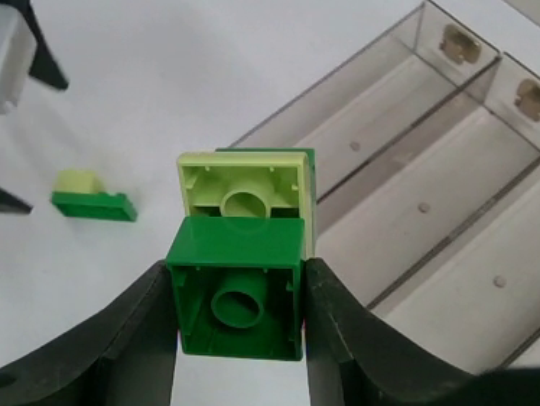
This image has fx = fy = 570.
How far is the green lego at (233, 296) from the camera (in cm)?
14.4
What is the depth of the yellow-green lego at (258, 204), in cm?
14.9
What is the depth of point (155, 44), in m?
0.557
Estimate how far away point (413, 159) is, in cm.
47.5
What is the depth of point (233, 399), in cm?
40.7
